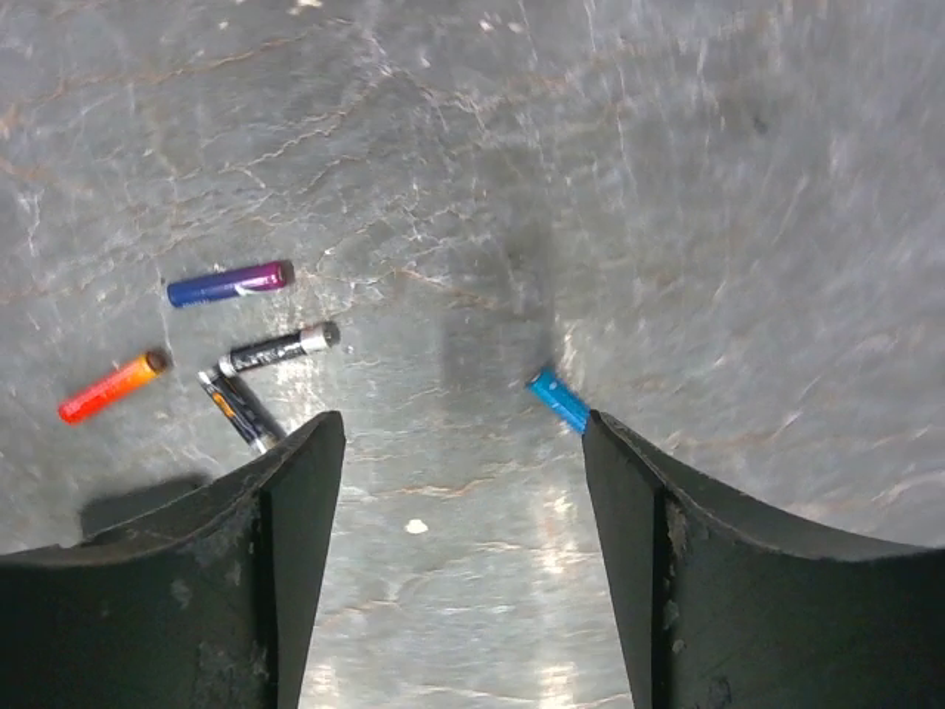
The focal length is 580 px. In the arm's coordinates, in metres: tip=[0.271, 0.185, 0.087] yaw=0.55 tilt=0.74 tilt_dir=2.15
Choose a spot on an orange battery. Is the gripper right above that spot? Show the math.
Orange battery: at (152, 362)
Spot straight below the gripper: (465, 374)
Gap right in the image ≈ -0.119 m
Gap up in the image ≈ 0.006 m
Image right, in the arm's axes = (cos(yaw), sin(yaw)) = (cos(0.55), sin(0.55)) = (0.853, 0.523)
Image up, in the arm's axes = (-sin(yaw), cos(yaw)) = (-0.523, 0.853)
Move = gap right × image right + gap up × image up = -0.119 × (0.853, 0.523) + 0.006 × (-0.523, 0.853) = (-0.105, -0.057) m
Target = tip + move = (0.271, 0.185) + (-0.105, -0.057) = (0.166, 0.128) m
Length of the move = √((-0.105)² + (-0.057)²) = 0.119 m
Lined up (within 0.02 m)? 0.119 ≥ 0.02, so no
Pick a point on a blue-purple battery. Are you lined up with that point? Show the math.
Blue-purple battery: at (267, 276)
Spot straight below the gripper: (465, 374)
Gap right in the image ≈ -0.072 m
Gap up in the image ≈ 0.038 m
Image right, in the arm's axes = (cos(yaw), sin(yaw)) = (cos(0.55), sin(0.55)) = (0.853, 0.523)
Image up, in the arm's axes = (-sin(yaw), cos(yaw)) = (-0.523, 0.853)
Move = gap right × image right + gap up × image up = -0.072 × (0.853, 0.523) + 0.038 × (-0.523, 0.853) = (-0.081, -0.005) m
Target = tip + move = (0.271, 0.185) + (-0.081, -0.005) = (0.190, 0.180) m
Length of the move = √((-0.081)² + (-0.005)²) = 0.081 m
Lined up (within 0.02 m)? 0.081 ≥ 0.02, so no
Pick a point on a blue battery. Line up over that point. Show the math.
Blue battery: at (547, 384)
Spot straight below the gripper: (465, 374)
Gap right in the image ≈ 0.031 m
Gap up in the image ≈ -0.003 m
Image right, in the arm's axes = (cos(yaw), sin(yaw)) = (cos(0.55), sin(0.55)) = (0.853, 0.523)
Image up, in the arm's axes = (-sin(yaw), cos(yaw)) = (-0.523, 0.853)
Move = gap right × image right + gap up × image up = 0.031 × (0.853, 0.523) + (-0.003) × (-0.523, 0.853) = (0.028, 0.014) m
Target = tip + move = (0.271, 0.185) + (0.028, 0.014) = (0.299, 0.199) m
Length of the move = √(0.028² + 0.014²) = 0.031 m
Lined up before the move (within 0.02 m)? 0.031 ≥ 0.02, so no
